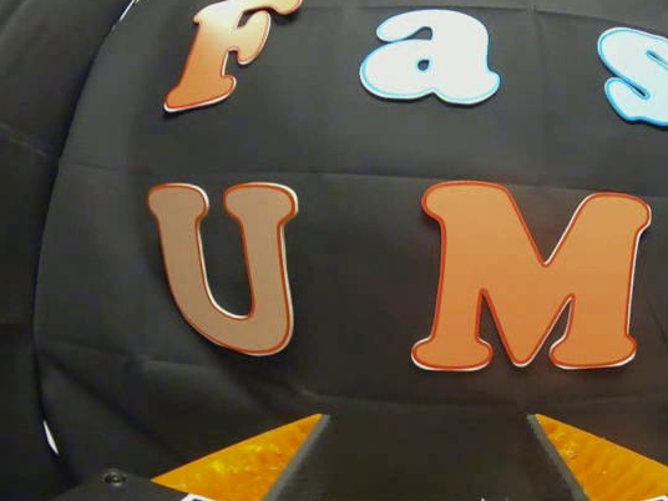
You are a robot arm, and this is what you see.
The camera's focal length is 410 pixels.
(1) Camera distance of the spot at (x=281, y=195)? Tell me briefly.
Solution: The depth of the spot at (x=281, y=195) is 0.597 m.
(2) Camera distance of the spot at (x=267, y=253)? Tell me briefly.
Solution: The depth of the spot at (x=267, y=253) is 0.608 m.
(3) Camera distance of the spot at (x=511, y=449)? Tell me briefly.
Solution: The depth of the spot at (x=511, y=449) is 0.562 m.
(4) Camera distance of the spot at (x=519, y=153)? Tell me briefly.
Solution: The depth of the spot at (x=519, y=153) is 0.544 m.
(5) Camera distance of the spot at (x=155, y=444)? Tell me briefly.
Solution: The depth of the spot at (x=155, y=444) is 0.729 m.
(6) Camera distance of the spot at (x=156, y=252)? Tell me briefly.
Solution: The depth of the spot at (x=156, y=252) is 0.705 m.
